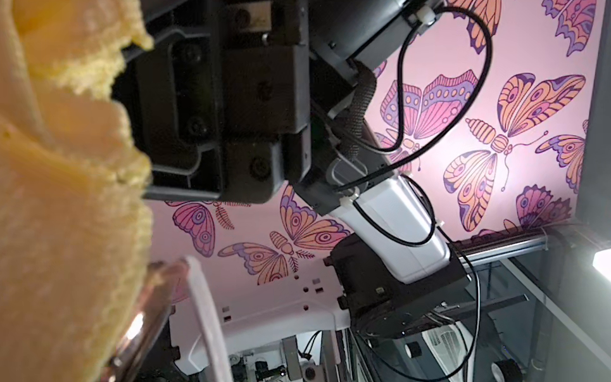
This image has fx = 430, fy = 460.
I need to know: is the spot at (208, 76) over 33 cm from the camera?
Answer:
no
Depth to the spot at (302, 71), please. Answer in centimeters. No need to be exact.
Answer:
Roughly 15 cm.
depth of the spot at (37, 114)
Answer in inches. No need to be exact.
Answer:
Its depth is about 2 in.
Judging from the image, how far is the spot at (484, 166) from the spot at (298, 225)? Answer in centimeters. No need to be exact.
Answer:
Just about 36 cm.
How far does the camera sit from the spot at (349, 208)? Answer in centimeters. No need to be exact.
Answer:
It's about 35 cm away.
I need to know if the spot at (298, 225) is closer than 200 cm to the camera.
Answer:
yes
